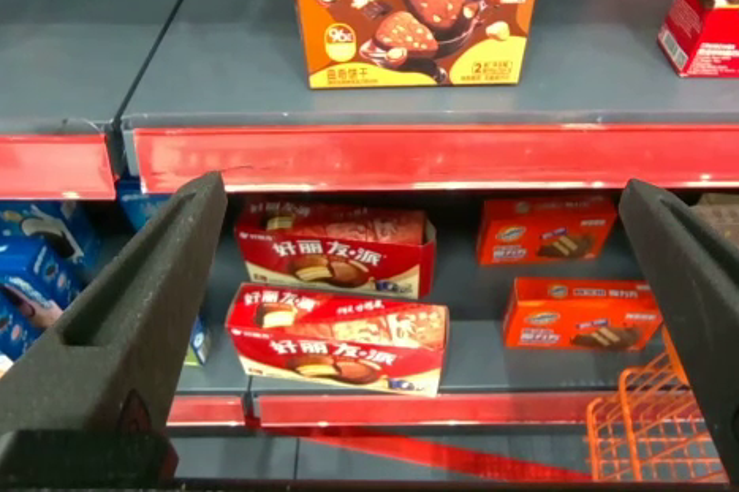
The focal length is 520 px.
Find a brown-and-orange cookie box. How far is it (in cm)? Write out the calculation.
Location: (416, 2)
Edges: (298, 5), (532, 5)
Span in pixels = 532 - 298 = 234 px
Real span ≈ 12.8 cm
Depth = focal length × real span / span in pixels = 520 × 12.8 / 234 = 28.4 cm
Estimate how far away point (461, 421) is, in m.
0.60
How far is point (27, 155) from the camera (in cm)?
29.5
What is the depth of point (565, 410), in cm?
60.9
